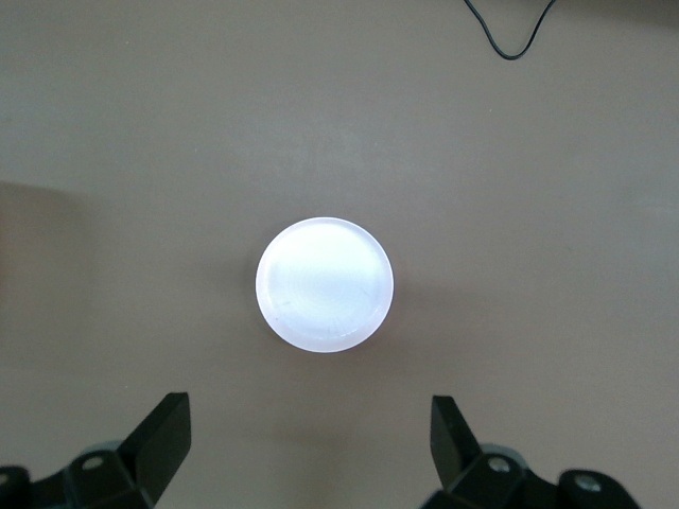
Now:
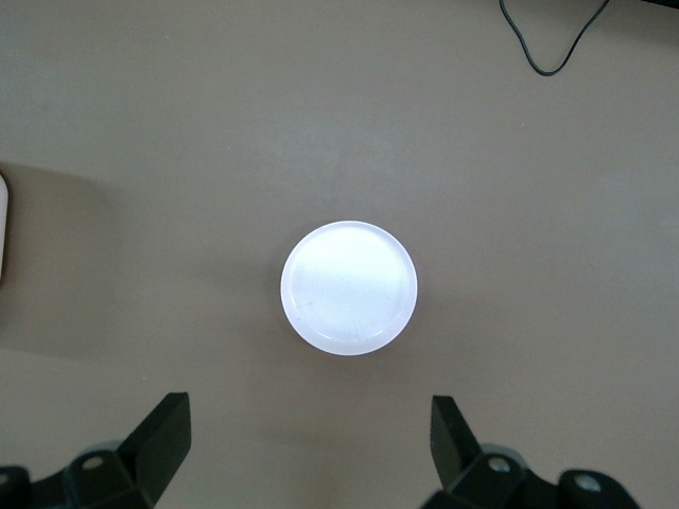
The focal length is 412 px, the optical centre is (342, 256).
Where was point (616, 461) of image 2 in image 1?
[605, 443]
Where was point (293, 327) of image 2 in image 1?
[271, 327]
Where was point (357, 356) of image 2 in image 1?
[337, 353]
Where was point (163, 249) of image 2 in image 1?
[137, 257]
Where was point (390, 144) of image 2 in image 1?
[358, 138]
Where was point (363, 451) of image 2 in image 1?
[350, 447]
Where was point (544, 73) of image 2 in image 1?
[509, 57]
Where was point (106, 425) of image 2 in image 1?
[91, 436]
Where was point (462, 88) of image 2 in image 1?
[426, 77]
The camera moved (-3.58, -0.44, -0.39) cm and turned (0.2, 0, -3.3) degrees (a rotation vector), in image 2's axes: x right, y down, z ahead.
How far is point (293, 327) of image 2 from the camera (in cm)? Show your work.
In image 1: (271, 327)
Lens distortion: small
Without the rotation = (271, 327) rotated by (-0.2, 0, 3.3) degrees = (267, 324)
Disparity in x = 267 − 293 = -26 px
Pixels from centre = 267 − 342 = -75 px
Depth = (focal length × move right − pixels from centre × move ahead) / disparity = (412 × (-3.58) − (-75) × (-0.39)) / (-26) = (-1474.96 − 29.25) / (-26) = -1504.21 / (-26) = 57.9 cm
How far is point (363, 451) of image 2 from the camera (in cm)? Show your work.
In image 1: (350, 447)
Lens distortion: small
Without the rotation = (350, 447) rotated by (-0.2, 0, 3.3) degrees = (339, 449)
Disparity in x = 339 − 363 = -24 px
Pixels from centre = 339 − 342 = -3 px
Depth = (focal length × move right − pixels from centre × move ahead) / disparity = (412 × (-3.58) − (-3) × (-0.39)) / (-24) = (-1474.96 − 1.17) / (-24) = -1476.13 / (-24) = 61.5 cm
